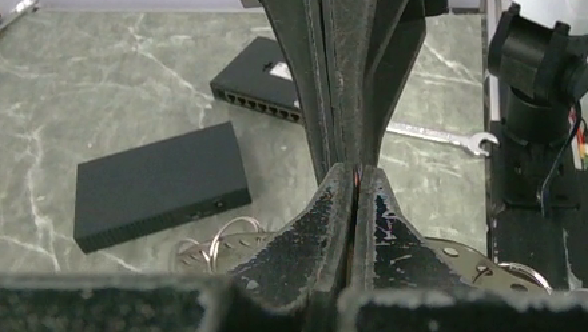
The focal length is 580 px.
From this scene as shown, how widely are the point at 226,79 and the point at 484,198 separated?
327mm

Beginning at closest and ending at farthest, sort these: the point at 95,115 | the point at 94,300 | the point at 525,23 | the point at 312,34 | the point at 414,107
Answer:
the point at 94,300
the point at 312,34
the point at 525,23
the point at 414,107
the point at 95,115

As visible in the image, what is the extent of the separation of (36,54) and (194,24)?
212mm

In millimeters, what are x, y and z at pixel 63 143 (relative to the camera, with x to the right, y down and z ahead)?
(-254, -28, 693)

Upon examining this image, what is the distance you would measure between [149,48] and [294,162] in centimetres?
30.7

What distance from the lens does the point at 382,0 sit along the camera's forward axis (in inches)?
6.93

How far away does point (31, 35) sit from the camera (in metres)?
0.863

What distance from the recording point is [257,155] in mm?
626

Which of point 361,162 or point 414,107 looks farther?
point 414,107

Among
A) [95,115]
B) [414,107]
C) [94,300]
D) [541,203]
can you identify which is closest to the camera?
[94,300]

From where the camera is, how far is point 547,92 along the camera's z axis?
46.4 cm

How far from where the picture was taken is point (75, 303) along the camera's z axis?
37 mm

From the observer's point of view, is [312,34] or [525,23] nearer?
[312,34]

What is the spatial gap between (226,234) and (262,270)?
0.476 m

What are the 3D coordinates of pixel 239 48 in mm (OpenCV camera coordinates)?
(-68, -154, 763)

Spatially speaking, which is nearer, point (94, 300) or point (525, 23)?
point (94, 300)

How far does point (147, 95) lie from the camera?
726 millimetres

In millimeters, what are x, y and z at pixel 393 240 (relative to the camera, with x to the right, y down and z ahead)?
(16, 12, 94)

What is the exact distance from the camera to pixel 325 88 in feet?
0.520

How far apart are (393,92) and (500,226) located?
36.3cm

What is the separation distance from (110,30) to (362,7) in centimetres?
75.6

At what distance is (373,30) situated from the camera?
169 millimetres

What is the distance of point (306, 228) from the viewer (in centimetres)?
10.2
